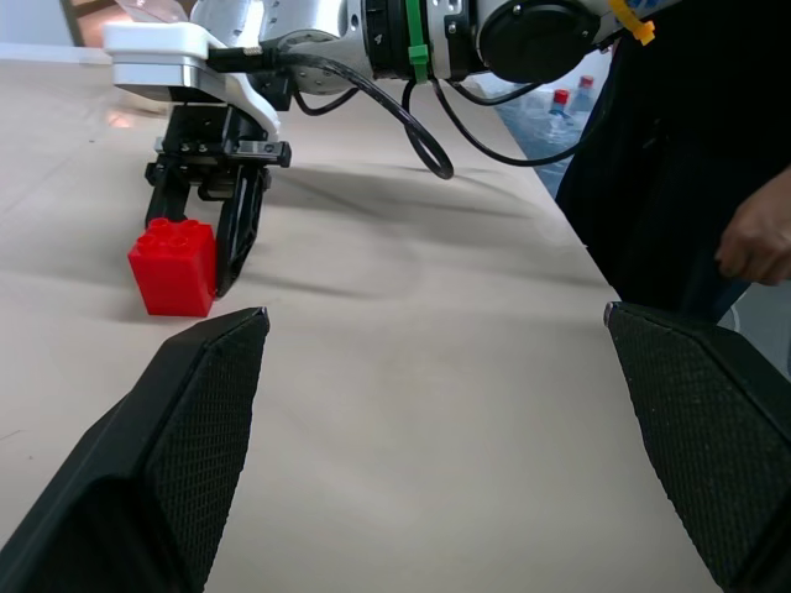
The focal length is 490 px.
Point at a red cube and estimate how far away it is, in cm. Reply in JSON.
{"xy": [174, 256], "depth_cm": 22.7}
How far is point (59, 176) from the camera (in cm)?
37.1
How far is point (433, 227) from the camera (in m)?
0.343
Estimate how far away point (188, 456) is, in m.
0.064
